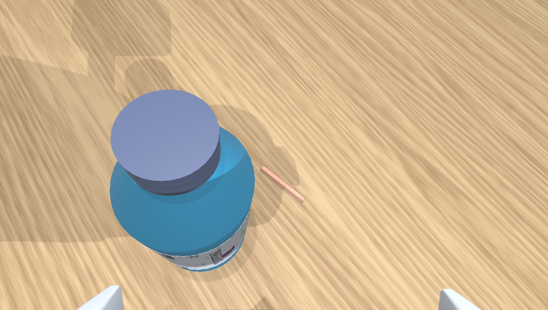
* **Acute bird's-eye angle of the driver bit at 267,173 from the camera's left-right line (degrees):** 38 degrees
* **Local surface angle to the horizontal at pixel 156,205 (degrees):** 59 degrees
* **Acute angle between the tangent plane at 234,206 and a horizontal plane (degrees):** 59 degrees
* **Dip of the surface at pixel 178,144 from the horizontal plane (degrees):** 0 degrees
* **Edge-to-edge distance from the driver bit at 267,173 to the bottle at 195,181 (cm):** 2.6 centimetres
